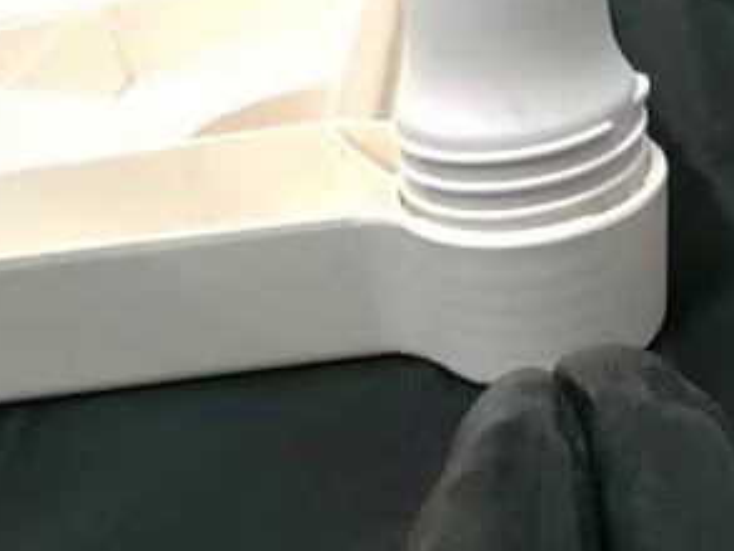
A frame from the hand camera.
| direct distance the point at (204, 469)–the point at (687, 31) (cm) | 22 |
| the point at (284, 299) to the point at (324, 534) straight line (cm) | 5 |
| the point at (687, 31) depth from viewpoint (cm) | 32 |
| the point at (179, 321) distance from viewpoint (cm) | 22 |
| real distance the point at (361, 442) to the point at (179, 321) (cm) | 5 |
| distance camera to the point at (324, 534) (cm) | 18 |
| the point at (204, 469) depth (cm) | 21 |
